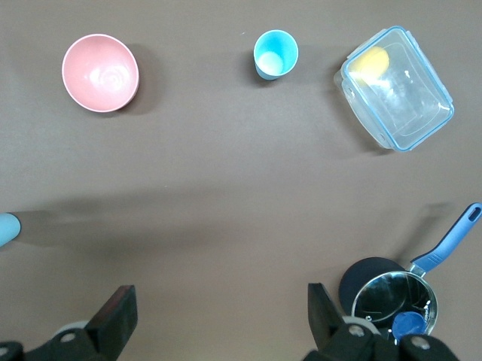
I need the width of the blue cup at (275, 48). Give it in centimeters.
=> Roughly 8.2 centimeters.
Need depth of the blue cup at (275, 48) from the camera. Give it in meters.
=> Roughly 0.549 meters.
